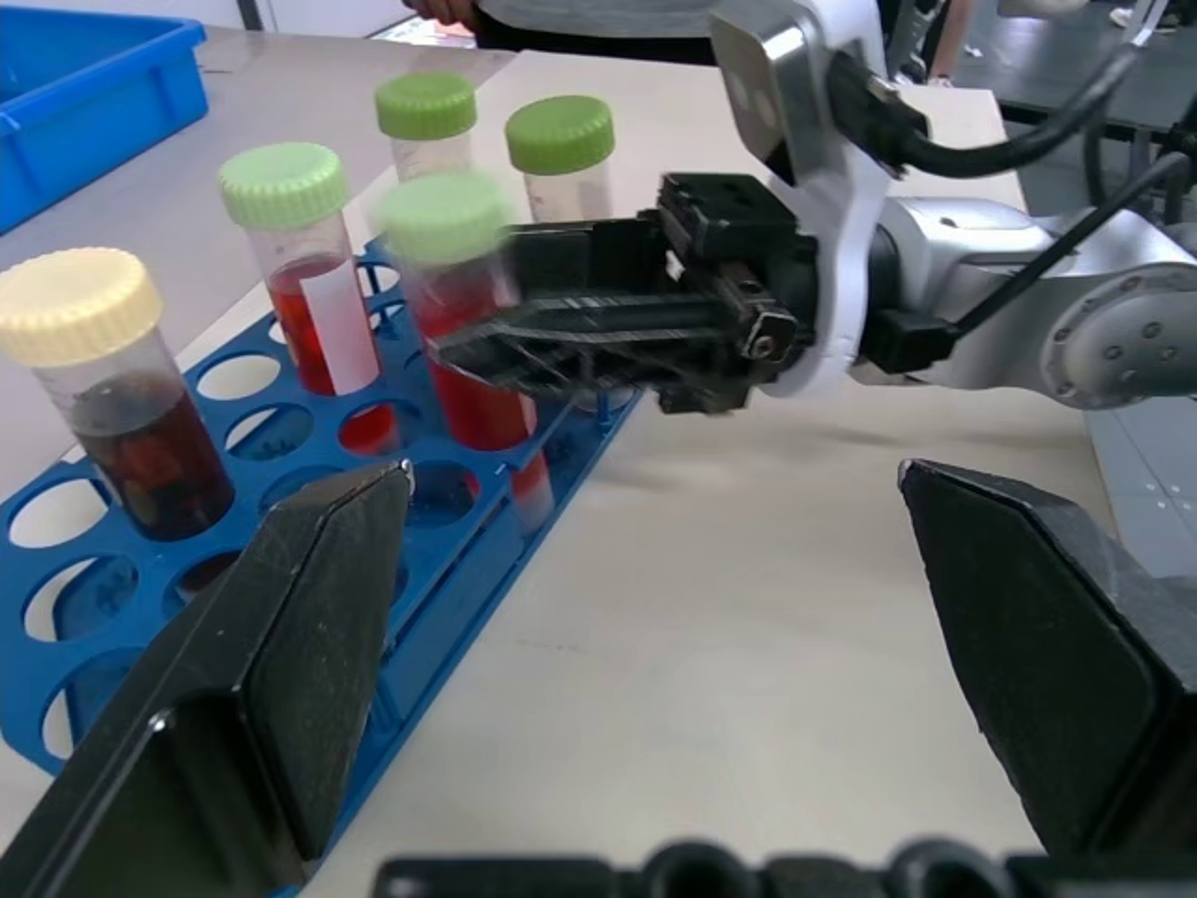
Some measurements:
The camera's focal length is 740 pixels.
Can you estimate how wide the green screw cap at (421,103) actually is (inches)?
Answer: 1.3 inches
